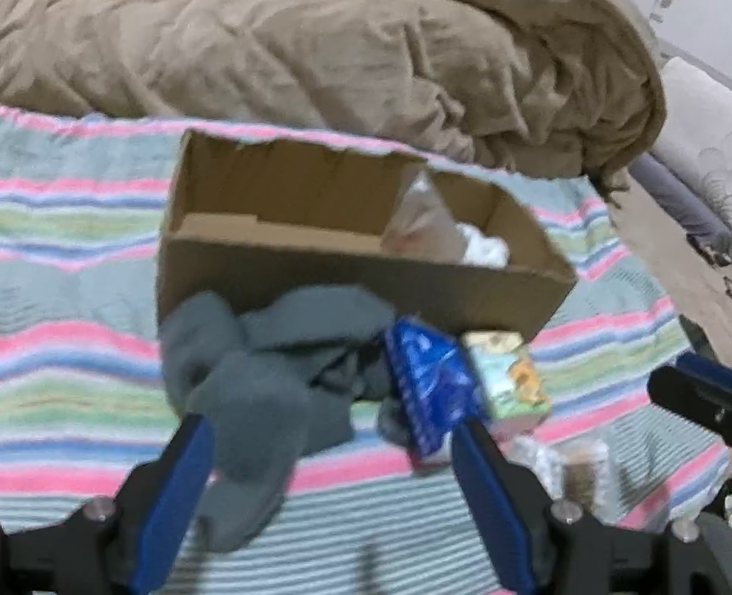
<question>From the camera, how far is the spot at (x=60, y=593)? (in centimeters) Number only.</question>
<answer>4.5</answer>
<question>Please tell me the depth of the spot at (x=593, y=404) as seen from the camera. (in centimeters) Number only.</question>
<answer>29.5</answer>
<question>Is the distance from the camera to the spot at (x=507, y=356) smaller than the distance from the camera to the spot at (x=485, y=514)? (Y/N)</question>
<answer>N.</answer>
<question>Find which of the spot at (x=535, y=226) and the spot at (x=569, y=547) lies farther from the camera.</question>
<answer>spot at (x=535, y=226)</answer>
